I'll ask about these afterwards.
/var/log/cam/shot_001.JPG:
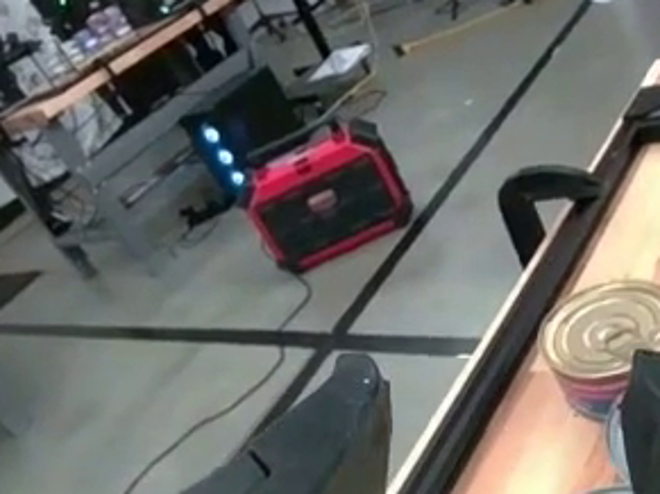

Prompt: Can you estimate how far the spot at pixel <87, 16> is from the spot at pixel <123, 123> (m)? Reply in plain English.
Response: Best guess: 0.51 m.

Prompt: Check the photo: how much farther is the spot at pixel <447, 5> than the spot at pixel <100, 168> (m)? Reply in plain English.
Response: The spot at pixel <447, 5> sits 1.46 m further back.

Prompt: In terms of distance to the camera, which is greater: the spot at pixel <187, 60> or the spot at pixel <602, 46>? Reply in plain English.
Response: Looks like the spot at pixel <187, 60>.

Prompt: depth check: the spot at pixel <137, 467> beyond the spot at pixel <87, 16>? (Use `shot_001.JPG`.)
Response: No

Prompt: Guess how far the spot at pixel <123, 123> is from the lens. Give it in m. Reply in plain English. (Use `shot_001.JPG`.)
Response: The camera is 3.77 m from the spot at pixel <123, 123>.

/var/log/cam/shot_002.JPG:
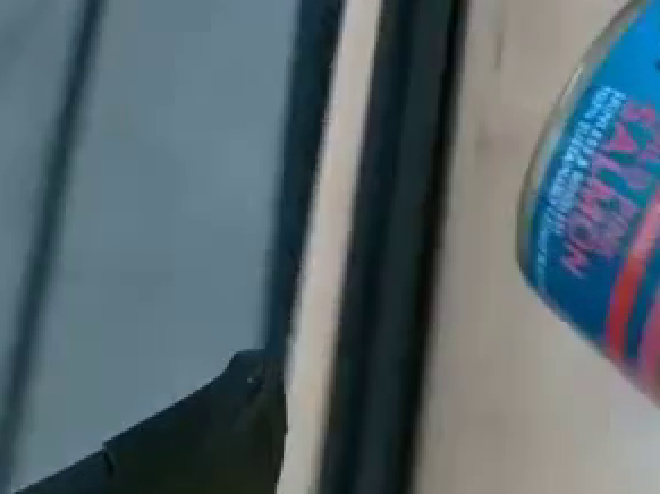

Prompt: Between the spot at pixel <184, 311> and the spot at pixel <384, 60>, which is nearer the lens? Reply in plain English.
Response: Closer: the spot at pixel <384, 60>

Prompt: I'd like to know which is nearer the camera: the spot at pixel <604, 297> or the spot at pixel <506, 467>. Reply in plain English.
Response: Should be the spot at pixel <604, 297>.

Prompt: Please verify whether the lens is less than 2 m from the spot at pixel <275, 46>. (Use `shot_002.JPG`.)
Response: Yes

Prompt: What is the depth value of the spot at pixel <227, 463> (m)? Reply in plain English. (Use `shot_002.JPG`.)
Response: Its depth is about 0.08 m.

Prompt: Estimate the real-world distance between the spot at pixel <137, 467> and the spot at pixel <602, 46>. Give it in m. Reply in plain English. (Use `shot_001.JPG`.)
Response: roughly 2.56 m

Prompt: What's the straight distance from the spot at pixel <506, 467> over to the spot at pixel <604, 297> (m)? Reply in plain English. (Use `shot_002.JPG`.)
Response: ~0.09 m

